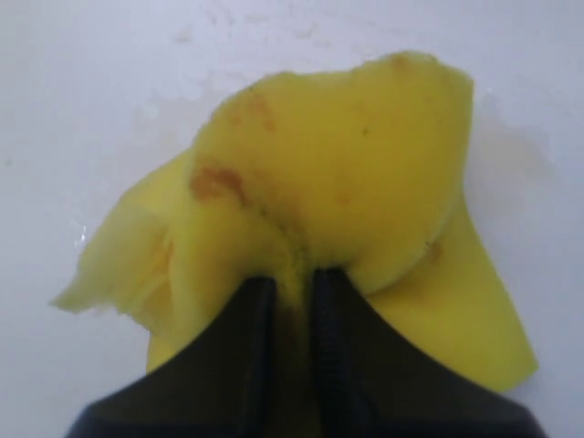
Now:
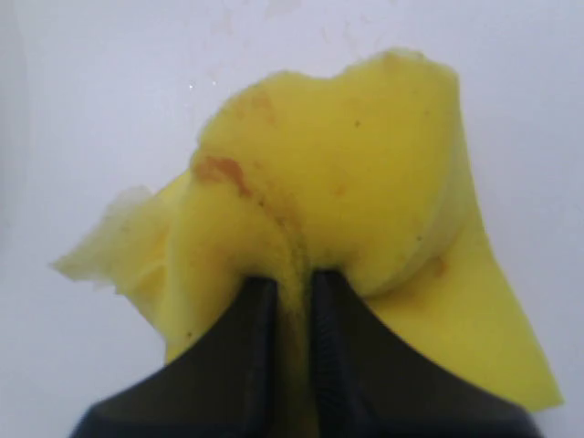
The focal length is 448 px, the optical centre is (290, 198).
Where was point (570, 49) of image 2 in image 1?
out of view
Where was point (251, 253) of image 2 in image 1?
moved
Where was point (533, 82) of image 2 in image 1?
out of view
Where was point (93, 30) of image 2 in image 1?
out of view
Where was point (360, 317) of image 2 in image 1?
on the gripper
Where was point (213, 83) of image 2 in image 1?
out of view
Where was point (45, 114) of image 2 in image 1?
out of view
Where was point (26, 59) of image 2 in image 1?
out of view
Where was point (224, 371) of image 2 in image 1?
on the gripper
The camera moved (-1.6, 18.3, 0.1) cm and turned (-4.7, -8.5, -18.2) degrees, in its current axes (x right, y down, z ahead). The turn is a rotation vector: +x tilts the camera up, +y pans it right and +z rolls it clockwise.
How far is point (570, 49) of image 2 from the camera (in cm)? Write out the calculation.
Match in image 1: out of view, so can't triangulate
Depth ≈ 13.8 cm
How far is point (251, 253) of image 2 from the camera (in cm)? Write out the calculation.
Match in image 1: it moved, so can't triangulate
Depth ≈ 9.8 cm
